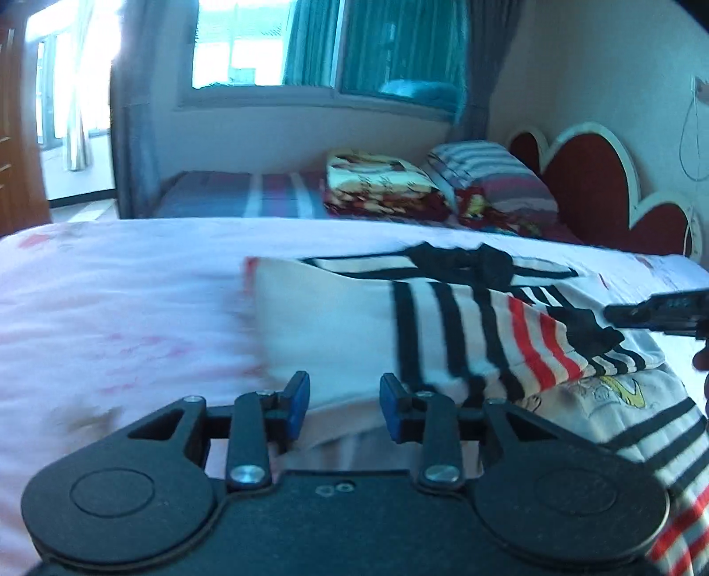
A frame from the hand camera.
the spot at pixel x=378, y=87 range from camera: 173.2 cm
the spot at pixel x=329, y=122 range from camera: 158.7 cm
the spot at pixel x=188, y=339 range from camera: 22.5 cm
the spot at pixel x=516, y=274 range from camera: 38.1 cm
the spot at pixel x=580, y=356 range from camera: 25.3 cm
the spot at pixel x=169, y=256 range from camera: 32.2 cm
